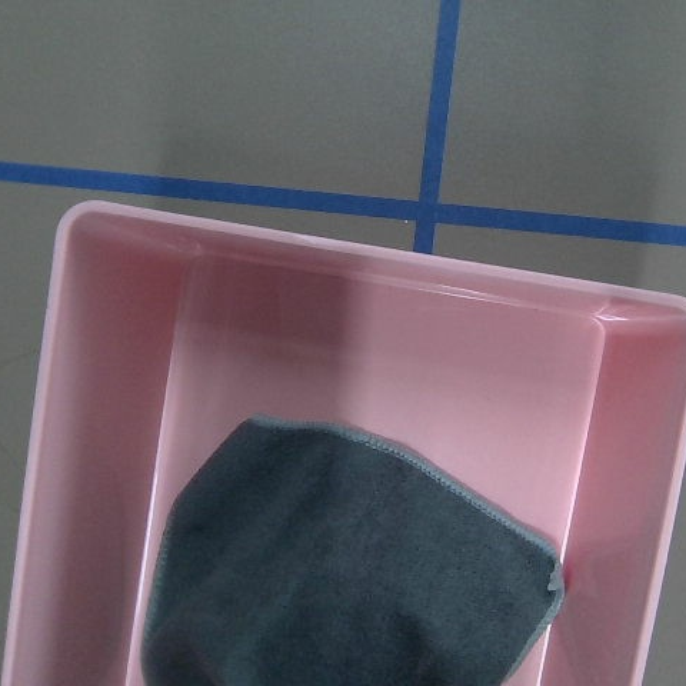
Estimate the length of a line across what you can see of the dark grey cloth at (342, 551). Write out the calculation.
Actual span ≈ 20.8 cm
Endpoints: (160, 551), (553, 551)
Apparent span = 553 - 160 = 393 px
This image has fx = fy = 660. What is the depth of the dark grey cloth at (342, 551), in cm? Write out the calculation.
Depth = focal length · actual span / apparent span = 660 · 20.8 / 393 = 34.9 cm
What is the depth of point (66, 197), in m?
0.352
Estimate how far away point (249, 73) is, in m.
0.340
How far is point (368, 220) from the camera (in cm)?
34.1
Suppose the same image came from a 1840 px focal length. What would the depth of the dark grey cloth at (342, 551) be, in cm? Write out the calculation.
Depth = focal length · actual span / apparent span = 1840 · 20.8 / 393 = 97.4 cm
